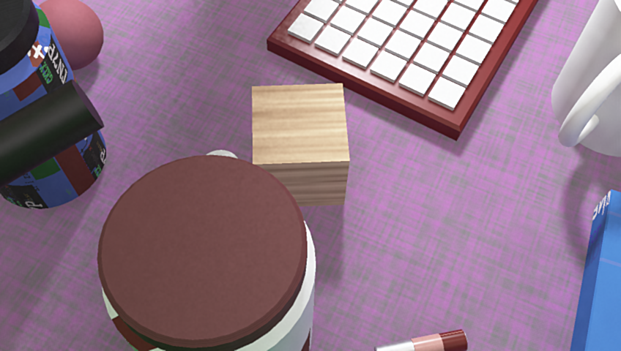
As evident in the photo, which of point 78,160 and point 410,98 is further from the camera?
point 410,98

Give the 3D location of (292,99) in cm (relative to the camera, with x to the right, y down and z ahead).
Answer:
(-0.9, -3.9, 34.3)

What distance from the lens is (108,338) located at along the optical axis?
328mm

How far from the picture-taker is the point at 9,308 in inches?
13.19

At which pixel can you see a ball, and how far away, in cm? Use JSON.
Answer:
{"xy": [75, 30], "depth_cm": 37.8}

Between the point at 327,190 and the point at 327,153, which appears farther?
the point at 327,190

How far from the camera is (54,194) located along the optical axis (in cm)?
34.7

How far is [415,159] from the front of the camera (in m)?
0.381

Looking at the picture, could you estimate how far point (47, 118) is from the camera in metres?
0.245

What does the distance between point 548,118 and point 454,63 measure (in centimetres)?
6.5

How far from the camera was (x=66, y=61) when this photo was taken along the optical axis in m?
0.313

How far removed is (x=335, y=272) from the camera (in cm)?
34.7

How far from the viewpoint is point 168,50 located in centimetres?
41.8

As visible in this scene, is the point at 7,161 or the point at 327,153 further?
the point at 327,153

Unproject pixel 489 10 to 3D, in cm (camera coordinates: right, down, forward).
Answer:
(11.2, -10.3, 41.6)

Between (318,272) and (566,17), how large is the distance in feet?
0.792

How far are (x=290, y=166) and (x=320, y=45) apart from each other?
10.5cm

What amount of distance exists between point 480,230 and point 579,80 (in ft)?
0.324
